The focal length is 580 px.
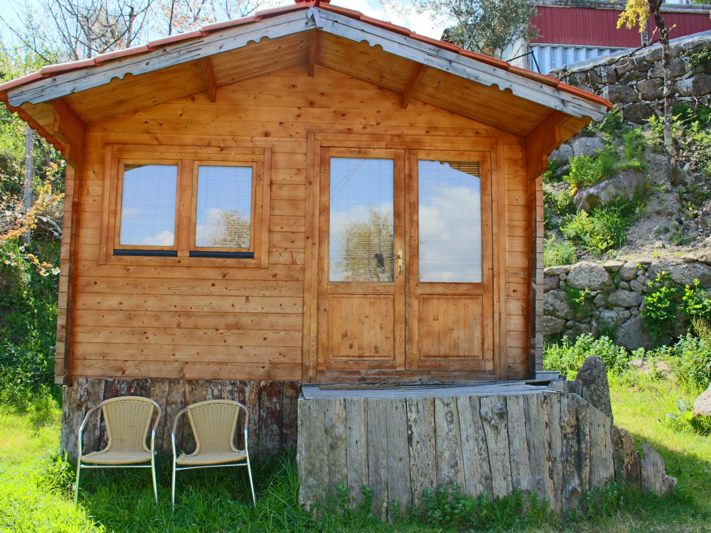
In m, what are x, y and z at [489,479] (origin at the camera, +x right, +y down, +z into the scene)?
(1.03, 1.64, 4.48)

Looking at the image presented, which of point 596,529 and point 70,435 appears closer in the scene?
point 596,529

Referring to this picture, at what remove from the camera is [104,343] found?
549 centimetres

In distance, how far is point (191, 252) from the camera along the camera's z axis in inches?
220

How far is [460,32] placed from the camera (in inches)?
691

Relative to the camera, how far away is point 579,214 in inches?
468

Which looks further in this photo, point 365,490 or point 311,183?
point 311,183

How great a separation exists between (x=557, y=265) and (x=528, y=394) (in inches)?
266

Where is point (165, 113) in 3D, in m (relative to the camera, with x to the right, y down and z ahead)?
(-1.88, -1.51, 5.75)

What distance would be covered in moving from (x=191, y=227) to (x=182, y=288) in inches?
23.3

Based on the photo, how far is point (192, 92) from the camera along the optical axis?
18.7 feet

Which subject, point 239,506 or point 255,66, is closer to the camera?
point 239,506

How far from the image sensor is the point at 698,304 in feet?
30.5

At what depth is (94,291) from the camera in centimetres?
551

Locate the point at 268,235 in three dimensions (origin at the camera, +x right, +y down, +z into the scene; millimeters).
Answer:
(-842, -300, 5622)

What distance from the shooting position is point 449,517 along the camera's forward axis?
14.2 feet

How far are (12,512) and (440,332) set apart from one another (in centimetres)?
389

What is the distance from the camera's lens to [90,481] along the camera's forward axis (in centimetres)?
526

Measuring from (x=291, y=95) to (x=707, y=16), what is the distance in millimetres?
17156

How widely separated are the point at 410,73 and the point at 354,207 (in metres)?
1.37

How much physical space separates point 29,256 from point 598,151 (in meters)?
11.7
